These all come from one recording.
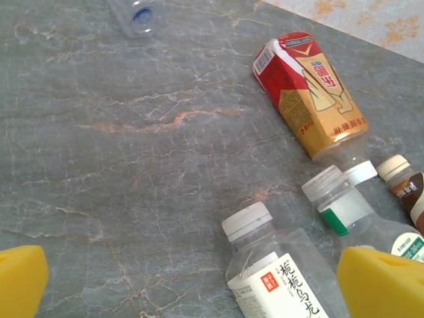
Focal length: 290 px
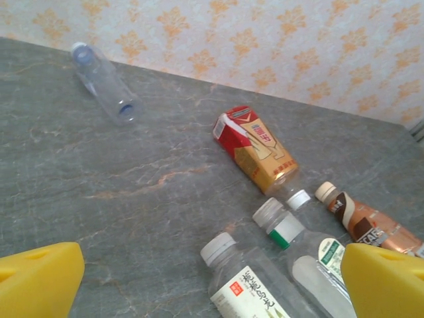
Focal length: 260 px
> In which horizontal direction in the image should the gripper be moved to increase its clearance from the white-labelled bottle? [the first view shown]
Left.
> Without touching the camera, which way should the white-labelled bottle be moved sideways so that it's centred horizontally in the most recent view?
Left.
